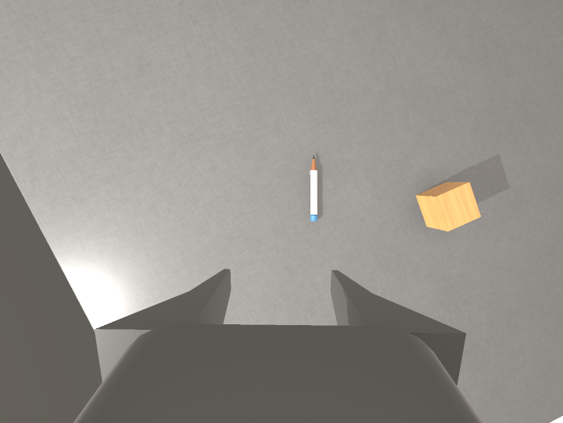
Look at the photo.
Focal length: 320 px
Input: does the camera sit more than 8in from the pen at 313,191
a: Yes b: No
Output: a
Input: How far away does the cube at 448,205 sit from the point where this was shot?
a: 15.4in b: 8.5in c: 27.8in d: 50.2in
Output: a
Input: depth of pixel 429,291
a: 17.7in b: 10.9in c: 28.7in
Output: a
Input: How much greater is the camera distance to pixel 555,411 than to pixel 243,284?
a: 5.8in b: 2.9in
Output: b
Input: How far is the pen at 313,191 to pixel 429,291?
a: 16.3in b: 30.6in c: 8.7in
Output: c
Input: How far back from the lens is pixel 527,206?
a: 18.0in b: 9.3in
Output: a
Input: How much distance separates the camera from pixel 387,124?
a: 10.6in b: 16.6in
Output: b
